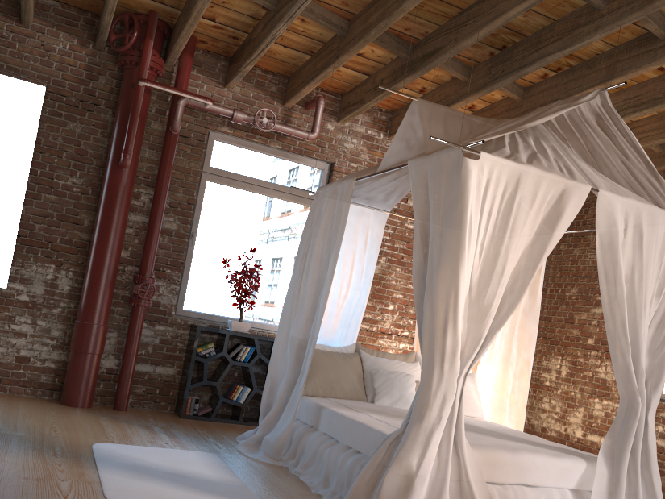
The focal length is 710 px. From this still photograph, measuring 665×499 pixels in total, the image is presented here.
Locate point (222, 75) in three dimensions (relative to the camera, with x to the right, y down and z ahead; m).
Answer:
(-1.04, -1.63, 6.93)

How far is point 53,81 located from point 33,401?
2732mm

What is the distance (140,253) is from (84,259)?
19.0 inches

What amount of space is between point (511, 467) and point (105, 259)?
385 centimetres

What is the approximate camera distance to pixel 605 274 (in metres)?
4.19

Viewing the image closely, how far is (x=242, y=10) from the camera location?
5946 millimetres

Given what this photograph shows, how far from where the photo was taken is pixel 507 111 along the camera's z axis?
262 inches

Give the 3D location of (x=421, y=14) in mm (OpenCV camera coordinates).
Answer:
(664, -1765, 5502)

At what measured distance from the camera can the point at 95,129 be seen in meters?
6.47

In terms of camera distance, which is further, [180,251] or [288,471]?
[180,251]

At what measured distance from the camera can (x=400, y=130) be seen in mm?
5001

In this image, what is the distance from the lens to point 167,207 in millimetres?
6674

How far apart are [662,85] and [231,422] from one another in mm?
4671

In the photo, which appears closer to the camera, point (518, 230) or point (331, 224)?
point (518, 230)

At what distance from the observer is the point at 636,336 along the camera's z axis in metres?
4.22

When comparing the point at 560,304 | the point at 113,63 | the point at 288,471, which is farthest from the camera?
the point at 560,304

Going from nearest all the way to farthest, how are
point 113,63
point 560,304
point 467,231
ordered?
point 467,231, point 113,63, point 560,304

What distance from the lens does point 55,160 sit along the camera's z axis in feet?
20.8

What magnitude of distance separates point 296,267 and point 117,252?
1.65 meters

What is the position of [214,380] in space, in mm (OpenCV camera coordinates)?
(-1085, 1218, 6562)

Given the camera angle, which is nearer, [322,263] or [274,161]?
[322,263]

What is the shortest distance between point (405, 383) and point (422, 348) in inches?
73.4

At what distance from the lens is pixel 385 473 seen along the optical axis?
11.9ft
